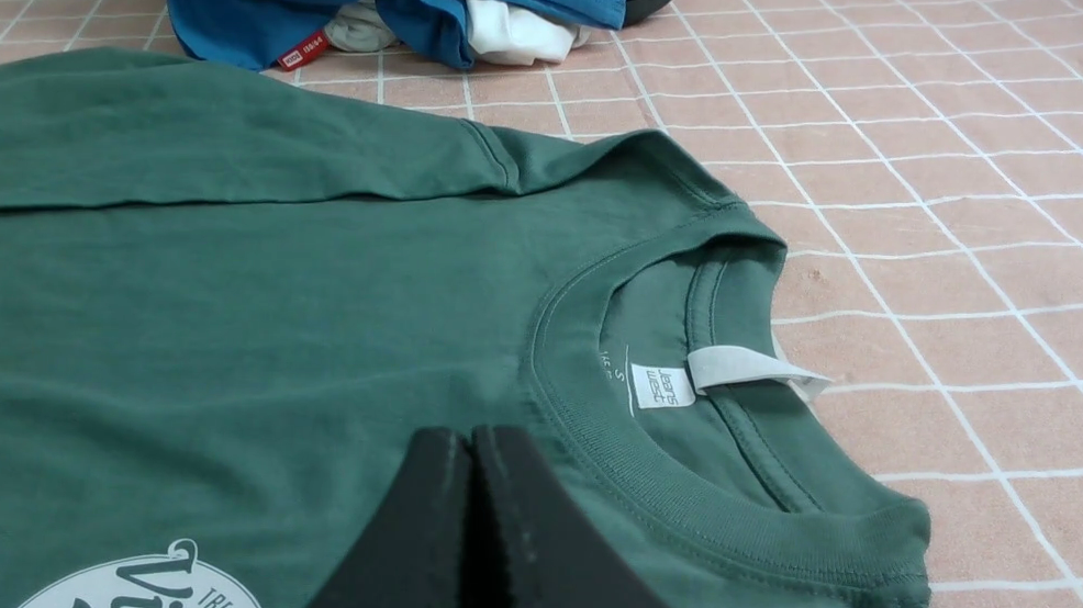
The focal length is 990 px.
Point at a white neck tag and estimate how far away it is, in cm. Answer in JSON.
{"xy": [665, 386], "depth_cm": 34.7}
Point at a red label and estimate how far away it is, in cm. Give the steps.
Position in the image: (304, 53)
Endpoints: (281, 68), (327, 37)
Size in pixels = sqrt((327 - 281)^2 + (68 - 37)^2) = 55 px
Real size: about 3.3 cm
Depth = focal length * real size / size in pixels = 990 * 3.3 / 55 = 59.4 cm
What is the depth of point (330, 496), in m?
0.311
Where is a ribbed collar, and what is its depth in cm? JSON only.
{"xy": [548, 368], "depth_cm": 35.0}
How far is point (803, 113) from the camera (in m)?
0.516
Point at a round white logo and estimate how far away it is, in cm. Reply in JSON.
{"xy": [137, 585], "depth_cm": 28.7}
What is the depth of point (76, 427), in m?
0.342
